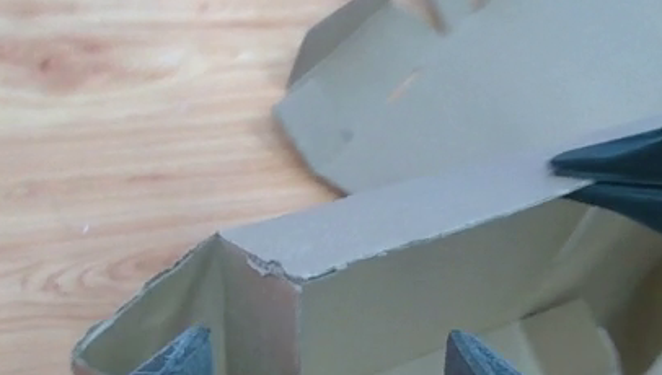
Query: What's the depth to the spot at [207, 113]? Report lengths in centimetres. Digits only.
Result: 53.8
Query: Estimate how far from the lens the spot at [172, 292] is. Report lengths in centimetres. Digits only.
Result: 23.2
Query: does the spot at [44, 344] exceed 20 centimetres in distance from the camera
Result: Yes.
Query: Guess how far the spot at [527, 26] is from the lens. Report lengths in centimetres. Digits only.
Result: 72.8
